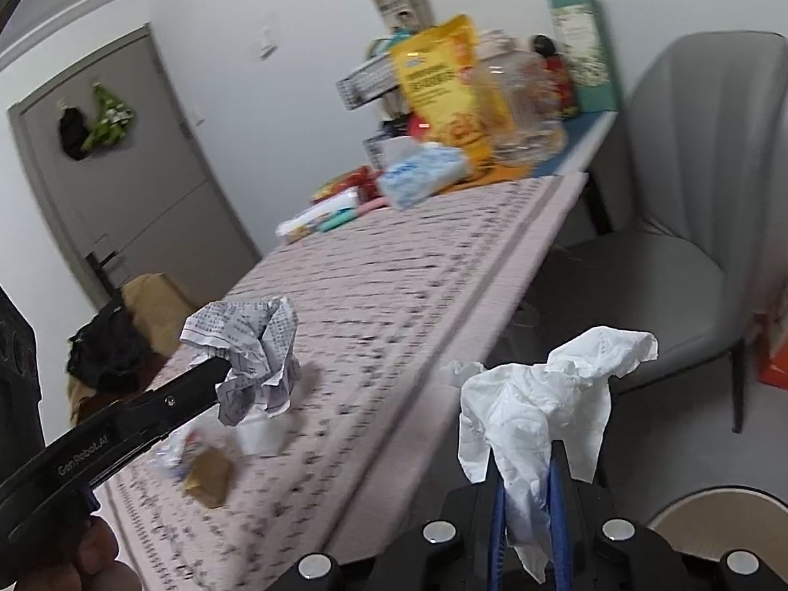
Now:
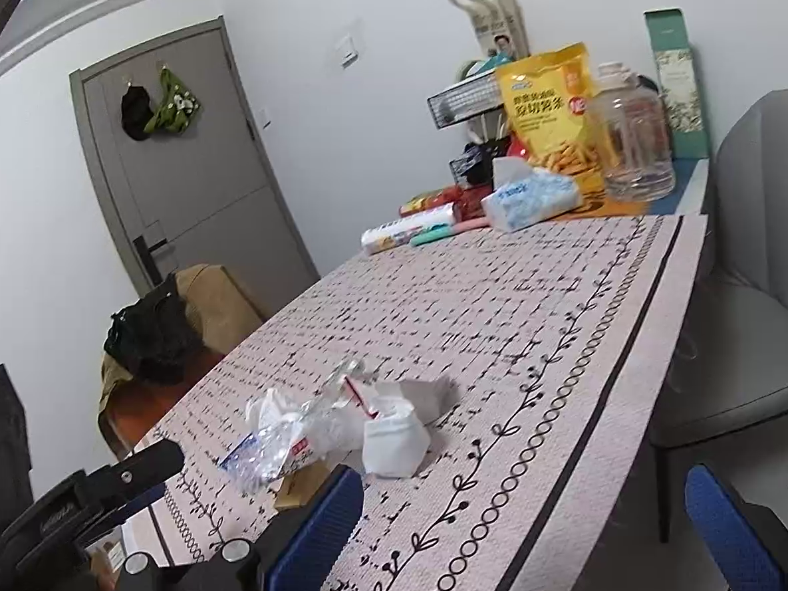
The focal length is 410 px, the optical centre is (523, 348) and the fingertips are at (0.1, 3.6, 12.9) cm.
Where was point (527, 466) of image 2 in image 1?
[357, 441]
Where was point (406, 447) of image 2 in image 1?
[269, 431]
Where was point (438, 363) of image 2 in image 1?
[312, 350]
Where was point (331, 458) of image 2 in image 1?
[221, 445]
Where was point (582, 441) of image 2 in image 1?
[398, 417]
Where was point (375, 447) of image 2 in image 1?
[246, 432]
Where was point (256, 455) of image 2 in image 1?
[164, 449]
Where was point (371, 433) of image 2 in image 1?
[242, 421]
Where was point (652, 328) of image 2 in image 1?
[490, 299]
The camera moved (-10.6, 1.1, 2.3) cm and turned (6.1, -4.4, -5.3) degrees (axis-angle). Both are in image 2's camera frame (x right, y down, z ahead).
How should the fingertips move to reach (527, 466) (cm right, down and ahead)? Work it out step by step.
Same point in image 1: (357, 441)
Lens distortion: too large to triangulate
Estimated depth ≈ 24.3 cm
Right of the camera ≈ 0.3 cm
Down from the camera ≈ 7.2 cm
Offset = (right, down, depth) - fingertips = (0.3, 7.2, 24.3) - (0.1, 3.6, 12.9) = (0.2, 3.6, 11.4) cm
Would closing now pinch that exact spot? no
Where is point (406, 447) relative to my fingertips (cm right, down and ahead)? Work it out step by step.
Same point in image 1: (269, 431)
Lens distortion: too large to triangulate
Estimated depth ≈ 24.9 cm
Right of the camera ≈ -7.4 cm
Down from the camera ≈ 6.3 cm
Offset = (right, down, depth) - fingertips = (-7.4, 6.3, 24.9) - (0.1, 3.6, 12.9) = (-7.5, 2.7, 12.0) cm
Would closing now pinch that exact spot? no
